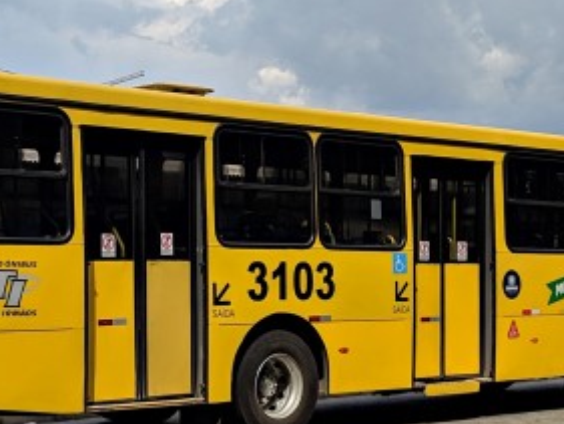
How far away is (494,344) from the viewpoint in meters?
14.7

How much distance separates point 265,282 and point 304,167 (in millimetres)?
1203

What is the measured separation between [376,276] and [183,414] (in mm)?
2382

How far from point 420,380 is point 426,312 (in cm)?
71

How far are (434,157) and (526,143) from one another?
1.49m

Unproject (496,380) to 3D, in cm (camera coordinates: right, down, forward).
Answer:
(234, 184, 1469)

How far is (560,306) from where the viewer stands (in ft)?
50.8

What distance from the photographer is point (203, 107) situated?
12153 mm

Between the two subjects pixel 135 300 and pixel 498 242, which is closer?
pixel 135 300

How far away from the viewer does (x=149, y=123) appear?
38.5 feet

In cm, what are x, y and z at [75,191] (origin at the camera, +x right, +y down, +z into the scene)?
(-172, -17, 1112)

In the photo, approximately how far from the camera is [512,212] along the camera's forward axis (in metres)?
15.0

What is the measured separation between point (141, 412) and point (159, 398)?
1.09 metres

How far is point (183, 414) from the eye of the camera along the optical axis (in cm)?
1294

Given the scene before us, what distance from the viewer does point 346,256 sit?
43.4ft

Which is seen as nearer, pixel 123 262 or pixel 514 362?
pixel 123 262

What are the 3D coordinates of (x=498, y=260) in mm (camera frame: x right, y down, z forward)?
(2372, 528, 14745)

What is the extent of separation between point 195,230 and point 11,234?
1.95 meters

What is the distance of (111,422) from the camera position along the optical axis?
14.2 metres

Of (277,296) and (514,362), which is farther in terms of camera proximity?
(514,362)

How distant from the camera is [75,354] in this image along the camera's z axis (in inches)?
435
